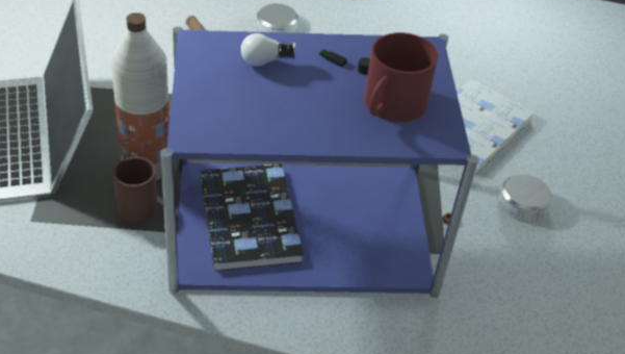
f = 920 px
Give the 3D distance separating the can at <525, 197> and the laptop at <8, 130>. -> About 91 centimeters.
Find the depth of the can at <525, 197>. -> About 158 centimeters from the camera.
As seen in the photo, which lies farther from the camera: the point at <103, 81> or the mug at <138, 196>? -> The point at <103, 81>, it's more distant.
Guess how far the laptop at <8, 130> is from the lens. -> 163 centimeters.
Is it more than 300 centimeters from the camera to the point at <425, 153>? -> Nope.
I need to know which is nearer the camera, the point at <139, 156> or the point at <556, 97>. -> The point at <139, 156> is closest.
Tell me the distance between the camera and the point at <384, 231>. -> I'd say 153 centimeters.
